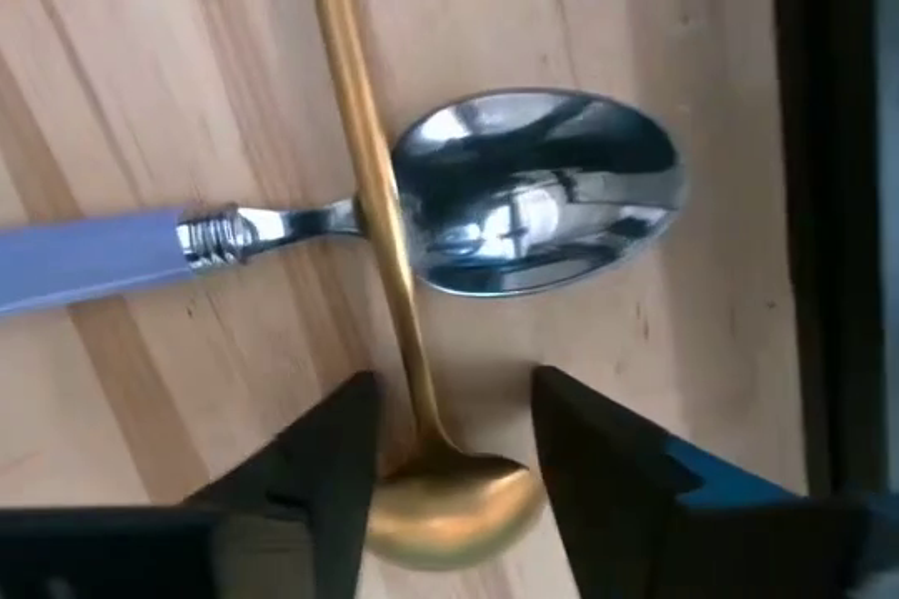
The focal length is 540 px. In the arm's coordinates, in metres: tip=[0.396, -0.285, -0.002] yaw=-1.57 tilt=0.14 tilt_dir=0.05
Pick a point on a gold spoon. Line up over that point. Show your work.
Gold spoon: at (456, 504)
Where the gripper would land: (456, 382)
Error right in the image ≈ -0.001 m
Error up in the image ≈ -0.020 m
Image right, in the arm's axes = (cos(yaw), sin(yaw)) = (cos(-1.57), sin(-1.57)) = (0.001, -1.000)
Image up, in the arm's axes = (-sin(yaw), cos(yaw)) = (1.000, 0.001)
Move = error right * image right + error up * image up = -0.001 * (0.001, -1.000) + (-0.020) * (1.000, 0.001) = (-0.020, 0.001) m
Target = tip + move = (0.396, -0.285) + (-0.020, 0.001) = (0.376, -0.284) m
Length of the move = sqrt((-0.020)^2 + 0.001^2) = 0.02002 m
Lined up to begin with (within 0.02 m)? 0.02002 >= 0.02, so no
